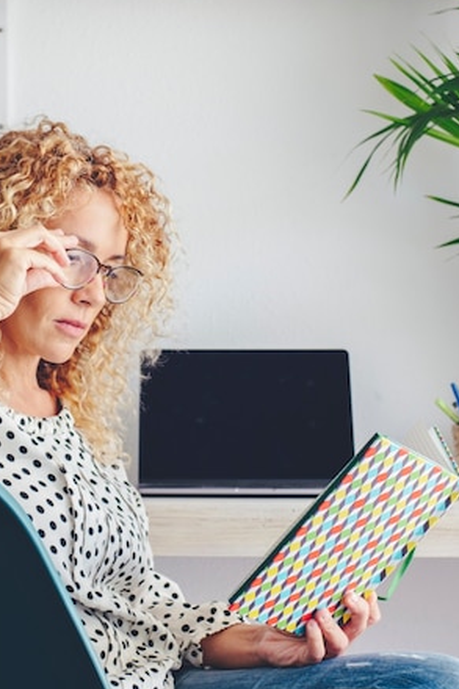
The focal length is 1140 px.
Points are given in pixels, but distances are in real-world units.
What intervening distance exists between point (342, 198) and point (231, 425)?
0.46 m

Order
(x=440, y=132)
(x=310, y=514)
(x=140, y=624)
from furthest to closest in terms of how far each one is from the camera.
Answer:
(x=440, y=132) > (x=140, y=624) > (x=310, y=514)

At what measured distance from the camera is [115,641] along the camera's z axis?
1.09m

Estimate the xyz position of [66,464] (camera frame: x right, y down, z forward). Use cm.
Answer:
(-16, 12, 114)

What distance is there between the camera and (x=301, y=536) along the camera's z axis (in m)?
0.92

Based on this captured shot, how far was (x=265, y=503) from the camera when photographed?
1.49 meters

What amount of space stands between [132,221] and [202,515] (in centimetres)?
41

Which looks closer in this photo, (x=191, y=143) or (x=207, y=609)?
(x=207, y=609)

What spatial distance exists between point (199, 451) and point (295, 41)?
0.74m

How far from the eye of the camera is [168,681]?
1.11 metres

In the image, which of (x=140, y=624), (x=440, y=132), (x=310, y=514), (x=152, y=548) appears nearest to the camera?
(x=310, y=514)

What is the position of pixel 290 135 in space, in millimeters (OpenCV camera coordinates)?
(104, -357, 1954)

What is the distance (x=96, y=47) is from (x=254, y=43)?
0.27 metres

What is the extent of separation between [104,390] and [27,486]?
390mm

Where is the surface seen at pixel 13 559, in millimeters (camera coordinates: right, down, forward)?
(-97, 97, 509)

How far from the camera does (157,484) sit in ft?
5.66

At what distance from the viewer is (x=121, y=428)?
1837 millimetres

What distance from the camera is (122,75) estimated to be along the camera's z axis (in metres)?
1.97

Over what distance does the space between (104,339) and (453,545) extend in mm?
523

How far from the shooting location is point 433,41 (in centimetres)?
195

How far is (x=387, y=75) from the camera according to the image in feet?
6.39

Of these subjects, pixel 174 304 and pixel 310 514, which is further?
pixel 174 304

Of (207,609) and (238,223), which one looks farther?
(238,223)
